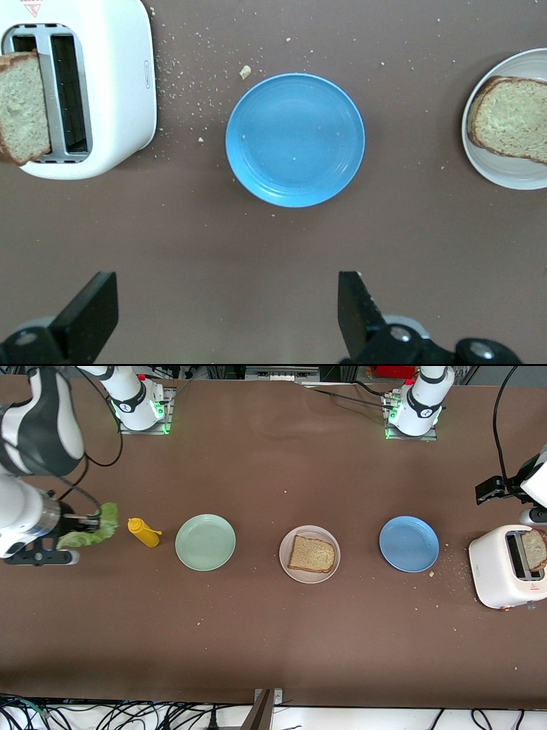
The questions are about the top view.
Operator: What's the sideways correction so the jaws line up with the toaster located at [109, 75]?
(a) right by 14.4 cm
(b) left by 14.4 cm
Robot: b
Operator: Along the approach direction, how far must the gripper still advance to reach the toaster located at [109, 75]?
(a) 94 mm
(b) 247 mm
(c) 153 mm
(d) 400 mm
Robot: b
